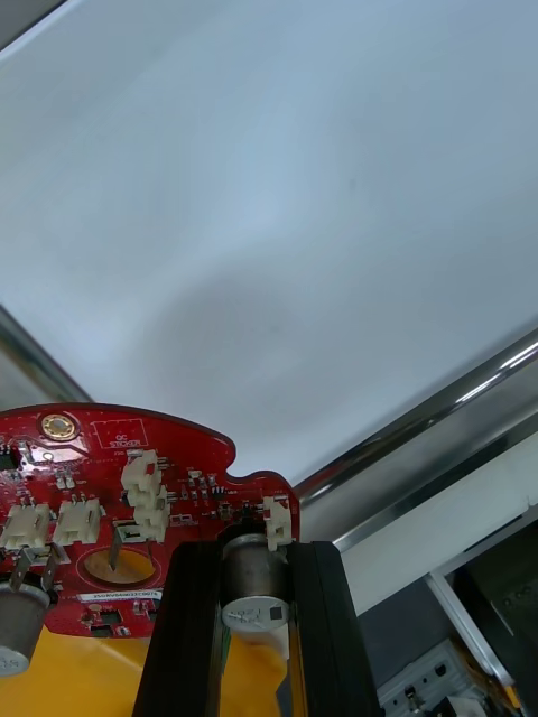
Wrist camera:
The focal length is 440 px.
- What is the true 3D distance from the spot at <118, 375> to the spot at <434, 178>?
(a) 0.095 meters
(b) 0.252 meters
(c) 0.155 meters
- c
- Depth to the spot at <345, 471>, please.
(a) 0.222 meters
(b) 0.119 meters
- a
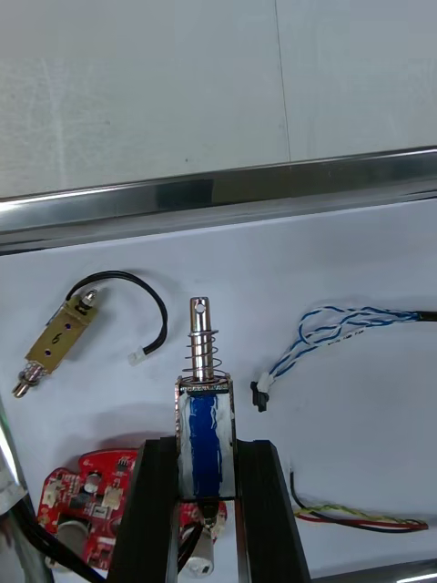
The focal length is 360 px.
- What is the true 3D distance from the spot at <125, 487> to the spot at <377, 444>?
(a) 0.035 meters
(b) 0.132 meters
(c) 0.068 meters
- b
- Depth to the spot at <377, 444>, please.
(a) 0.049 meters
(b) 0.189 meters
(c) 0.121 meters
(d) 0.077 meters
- b
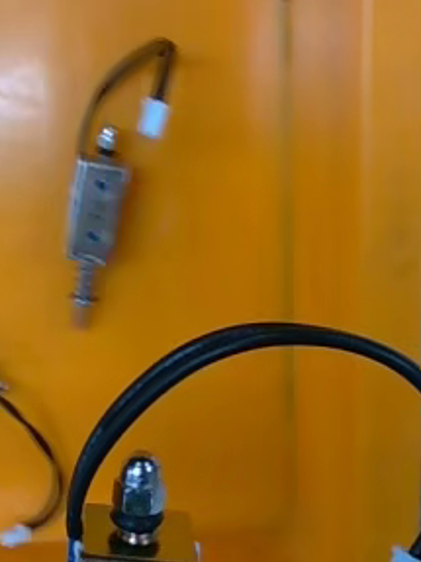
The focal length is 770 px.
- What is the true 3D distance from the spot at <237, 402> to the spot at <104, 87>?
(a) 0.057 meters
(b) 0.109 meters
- b
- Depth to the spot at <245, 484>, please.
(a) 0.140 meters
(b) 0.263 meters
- b
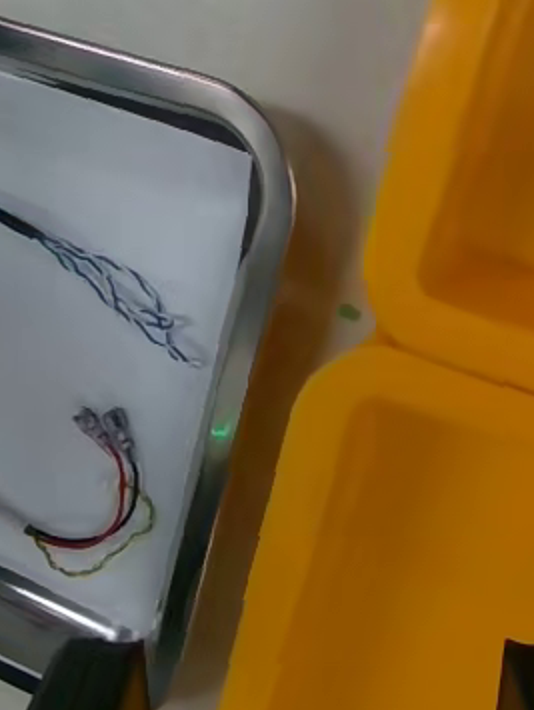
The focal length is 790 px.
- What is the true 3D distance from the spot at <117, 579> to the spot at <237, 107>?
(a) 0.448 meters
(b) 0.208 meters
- b
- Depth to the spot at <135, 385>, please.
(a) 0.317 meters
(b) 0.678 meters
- a
